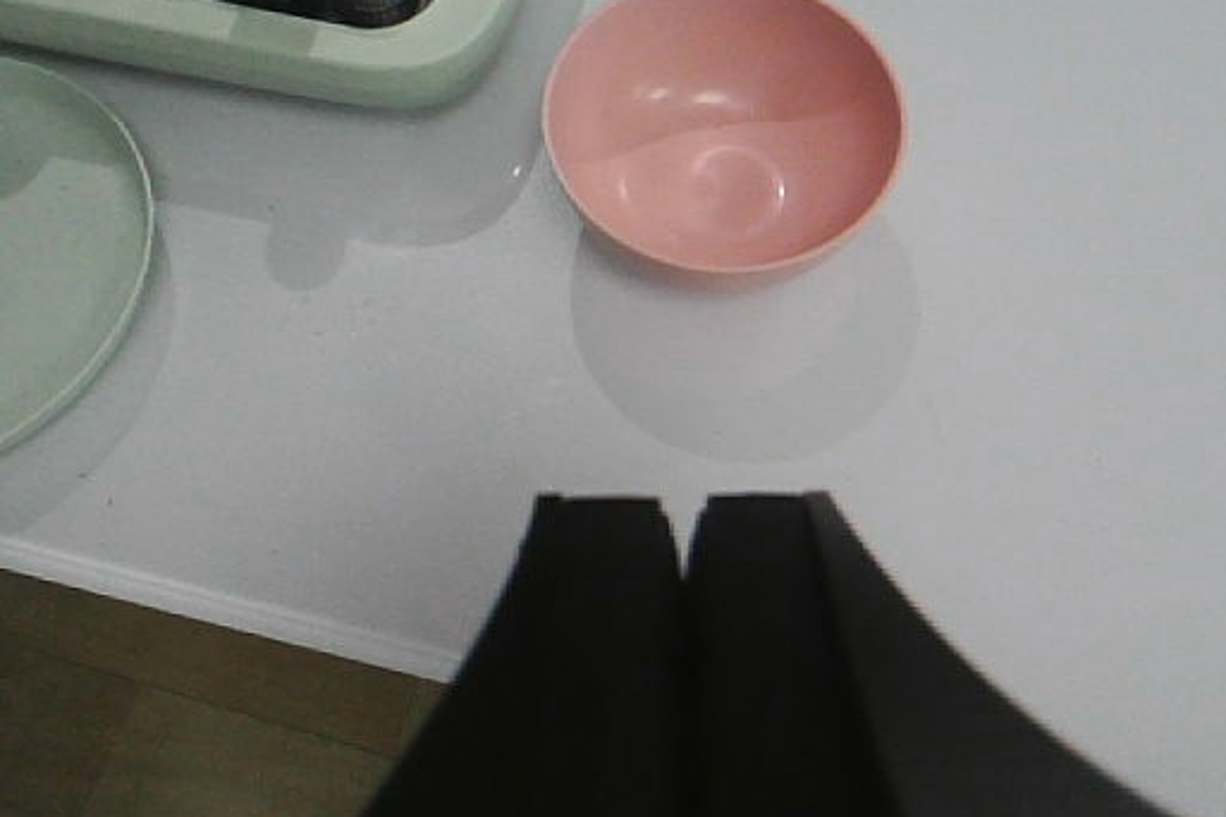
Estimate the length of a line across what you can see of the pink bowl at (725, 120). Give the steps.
True span ≈ 13.4 cm
Opposite edges: (543, 124), (904, 124)
Apparent span = 904 - 543 = 361 px
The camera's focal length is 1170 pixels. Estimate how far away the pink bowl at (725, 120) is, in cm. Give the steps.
Depth = focal length * true span / apparent span = 1170 * 13.4 / 361 = 43.4 cm
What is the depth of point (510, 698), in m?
0.082
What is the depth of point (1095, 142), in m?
0.499
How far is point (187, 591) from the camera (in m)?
0.403
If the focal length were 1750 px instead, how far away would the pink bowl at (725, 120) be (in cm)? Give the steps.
Depth = focal length * true span / apparent span = 1750 * 13.4 / 361 = 65.0 cm
